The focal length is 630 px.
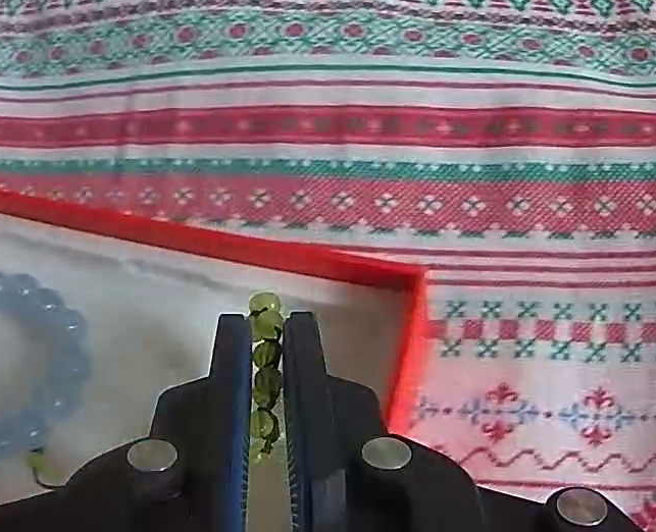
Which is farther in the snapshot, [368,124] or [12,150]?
[12,150]

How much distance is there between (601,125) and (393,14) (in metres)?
0.090

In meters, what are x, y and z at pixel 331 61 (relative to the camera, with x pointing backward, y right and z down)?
(-0.218, 0.002, -0.073)

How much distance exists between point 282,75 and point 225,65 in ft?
0.076

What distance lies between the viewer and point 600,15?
0.222 meters

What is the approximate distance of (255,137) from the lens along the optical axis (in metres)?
0.222

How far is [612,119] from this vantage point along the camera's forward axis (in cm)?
19.8

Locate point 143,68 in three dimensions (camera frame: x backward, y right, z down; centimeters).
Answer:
(-23.5, -7.4, -7.8)

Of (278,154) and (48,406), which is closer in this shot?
(48,406)

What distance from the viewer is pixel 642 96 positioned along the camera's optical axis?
19.9 cm

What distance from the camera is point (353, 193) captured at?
213 mm

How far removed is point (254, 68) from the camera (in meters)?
0.224

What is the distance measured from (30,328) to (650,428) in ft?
0.610

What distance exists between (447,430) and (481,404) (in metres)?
0.013

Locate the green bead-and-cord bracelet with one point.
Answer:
(263, 374)

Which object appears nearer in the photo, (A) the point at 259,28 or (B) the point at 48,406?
(B) the point at 48,406

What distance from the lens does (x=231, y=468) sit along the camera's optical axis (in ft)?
0.266

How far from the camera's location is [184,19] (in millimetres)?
233
